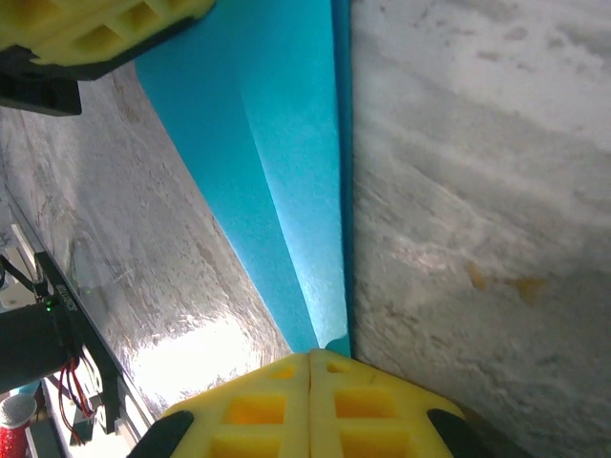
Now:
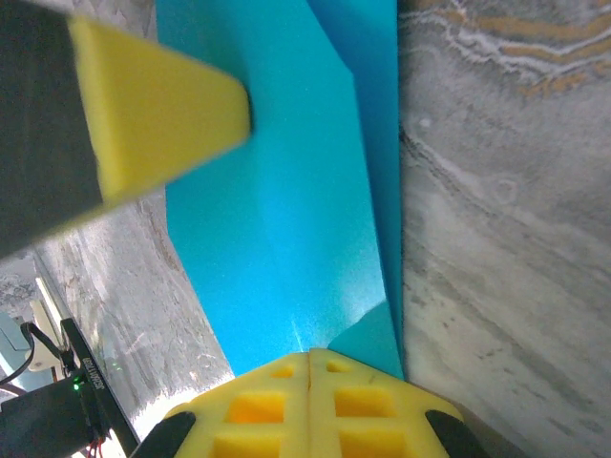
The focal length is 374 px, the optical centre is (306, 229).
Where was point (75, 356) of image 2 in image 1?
[49, 285]
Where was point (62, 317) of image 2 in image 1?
[36, 251]
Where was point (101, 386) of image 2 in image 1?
[74, 309]
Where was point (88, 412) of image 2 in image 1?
[60, 332]
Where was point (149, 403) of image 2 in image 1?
[117, 300]
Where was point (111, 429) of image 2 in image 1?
[84, 348]
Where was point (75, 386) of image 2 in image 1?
[48, 309]
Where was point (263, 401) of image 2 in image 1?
moved
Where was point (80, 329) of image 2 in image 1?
[53, 258]
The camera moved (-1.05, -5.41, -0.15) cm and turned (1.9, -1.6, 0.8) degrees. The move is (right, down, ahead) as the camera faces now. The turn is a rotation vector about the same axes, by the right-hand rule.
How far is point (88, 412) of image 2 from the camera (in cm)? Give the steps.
Same point in image 1: (60, 332)
Lens distortion: small
Corrected for the turn = (60, 332) rotated by (-1.9, 1.6, -0.8) degrees = (74, 347)
Shift in y = 347 - 412 = -65 px
Pixels from centre = 347 - 229 = 118 px
Depth = (focal length × move down - pixels from centre × move ahead) / shift = (374 × (-5.41) - 118 × (-0.15)) / (-65) = (-2023.34 - (-17.7)) / (-65) = -2005.64 / (-65) = 30.9 cm
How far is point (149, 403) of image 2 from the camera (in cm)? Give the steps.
Same point in image 1: (117, 300)
Lens distortion: small
Corrected for the turn = (117, 300) rotated by (-1.9, 1.6, -0.8) degrees = (130, 314)
Shift in y = 314 - 403 = -89 px
Pixels from centre = 314 - 229 = 85 px
Depth = (focal length × move down - pixels from centre × move ahead) / shift = (374 × (-5.41) - 85 × (-0.15)) / (-89) = (-2023.34 - (-12.75)) / (-89) = -2010.59 / (-89) = 22.6 cm
